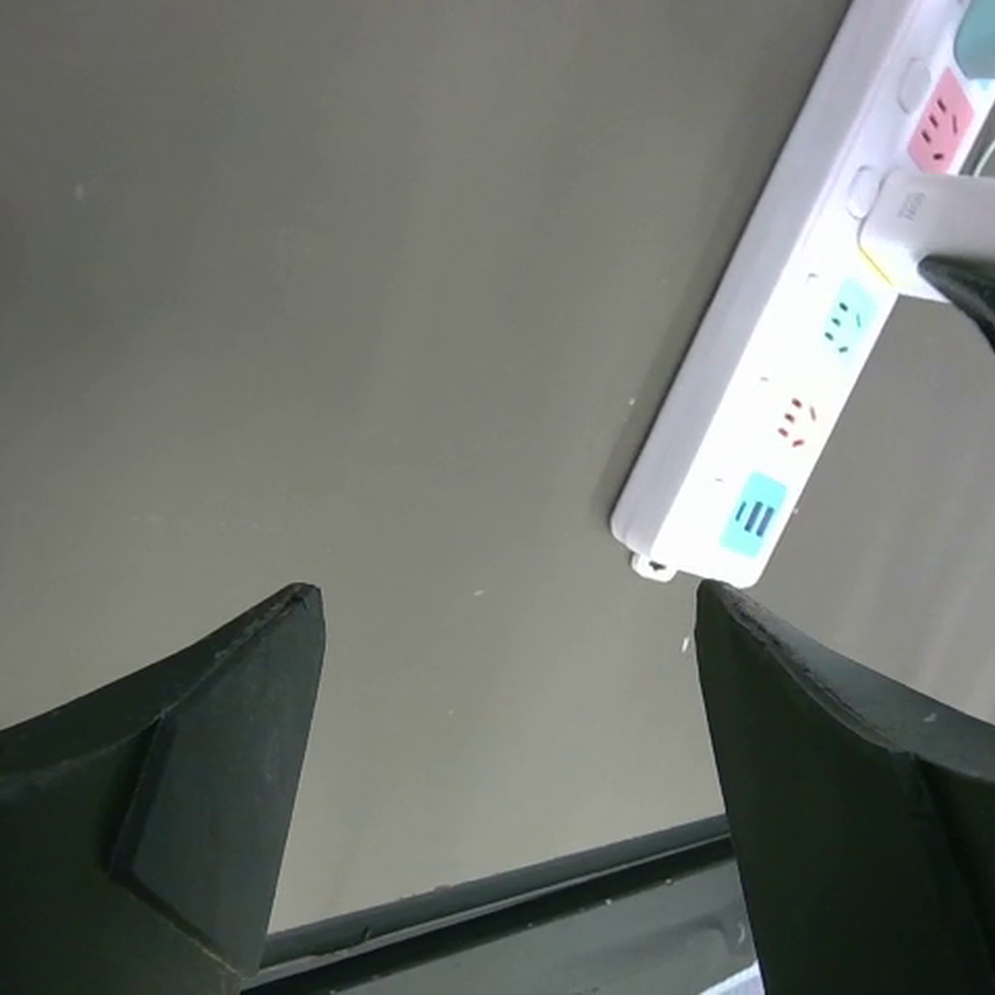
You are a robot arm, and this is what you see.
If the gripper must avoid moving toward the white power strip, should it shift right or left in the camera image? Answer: Left.
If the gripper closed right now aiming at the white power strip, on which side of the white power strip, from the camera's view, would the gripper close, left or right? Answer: Left.
